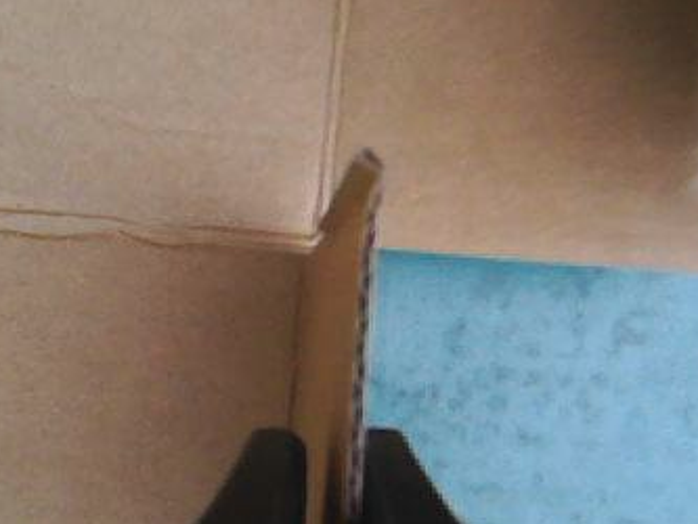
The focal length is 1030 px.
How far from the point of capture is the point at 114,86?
0.19 meters

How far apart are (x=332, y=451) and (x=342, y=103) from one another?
91 mm

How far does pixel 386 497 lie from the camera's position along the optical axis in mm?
101

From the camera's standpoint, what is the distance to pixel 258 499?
0.10m

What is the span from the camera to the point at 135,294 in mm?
194

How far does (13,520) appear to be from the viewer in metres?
0.19

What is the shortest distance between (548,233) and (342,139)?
4.5cm

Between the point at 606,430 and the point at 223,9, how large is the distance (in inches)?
4.49

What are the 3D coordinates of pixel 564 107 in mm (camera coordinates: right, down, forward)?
(43, -31, 205)

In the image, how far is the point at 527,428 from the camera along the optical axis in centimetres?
21.1

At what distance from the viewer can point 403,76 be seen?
0.20 m

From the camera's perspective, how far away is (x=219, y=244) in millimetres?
196

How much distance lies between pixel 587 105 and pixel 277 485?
0.423 ft

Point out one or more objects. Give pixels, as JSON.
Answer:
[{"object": "box", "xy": [359, 260]}]

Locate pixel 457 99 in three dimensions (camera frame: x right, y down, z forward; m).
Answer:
(0.021, -0.032, 0.202)
